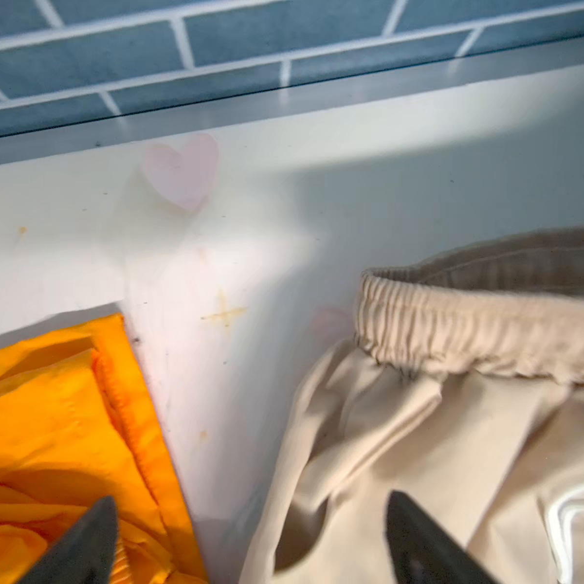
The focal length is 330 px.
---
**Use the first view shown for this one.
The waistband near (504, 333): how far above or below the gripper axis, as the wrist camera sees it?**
up 1.7 cm

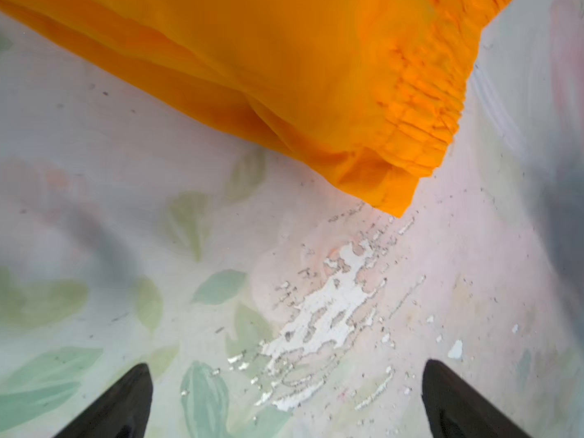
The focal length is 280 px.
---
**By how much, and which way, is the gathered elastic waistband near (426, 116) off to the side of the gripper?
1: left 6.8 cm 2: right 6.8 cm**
2

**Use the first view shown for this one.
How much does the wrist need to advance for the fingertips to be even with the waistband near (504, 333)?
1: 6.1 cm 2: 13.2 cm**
1

